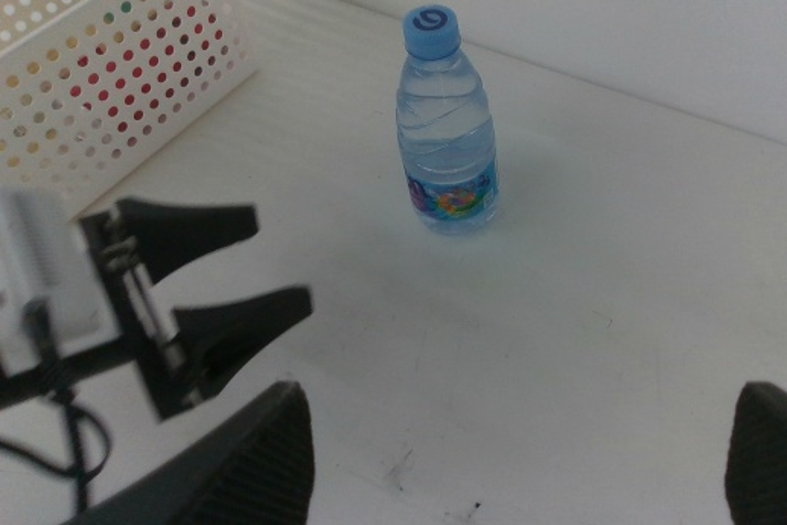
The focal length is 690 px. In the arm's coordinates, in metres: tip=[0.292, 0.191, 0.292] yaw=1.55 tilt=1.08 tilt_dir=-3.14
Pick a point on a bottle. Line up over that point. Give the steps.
Bottle: pixel (446, 137)
Where the gripper would land: below the image
Error right in the image ≈ -0.035 m
Error up in the image ≈ 0.287 m
Image right, in the arm's axes = (cos(yaw), sin(yaw)) = (cos(1.55), sin(1.55)) = (0.021, 1.000)
Image up, in the arm's axes = (-sin(yaw), cos(yaw)) = (-1.000, 0.021)
Move = error right × image right + error up × image up = -0.035 × (0.021, 1.000) + 0.287 × (-1.000, 0.021) = (-0.288, -0.029) m
Goal = tip + move = (0.292, 0.191) + (-0.288, -0.029) = (0.004, 0.162) m
Distance to move = √((-0.288)² + (-0.029)²) = 0.289 m
Lined up before moving (within 0.02 m)? 0.289 ≥ 0.02, so no
